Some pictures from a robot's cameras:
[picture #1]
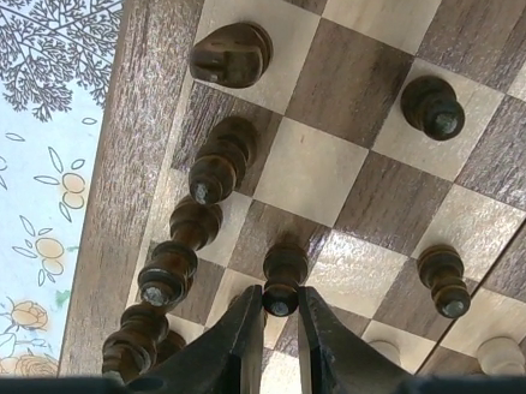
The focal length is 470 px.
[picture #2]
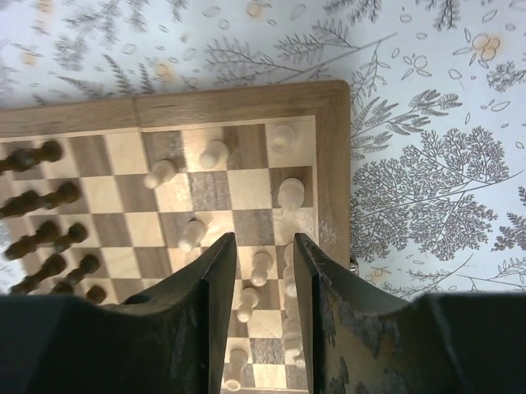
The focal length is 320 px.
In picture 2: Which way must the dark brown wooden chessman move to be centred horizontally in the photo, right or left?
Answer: right
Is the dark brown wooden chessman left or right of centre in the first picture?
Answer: right
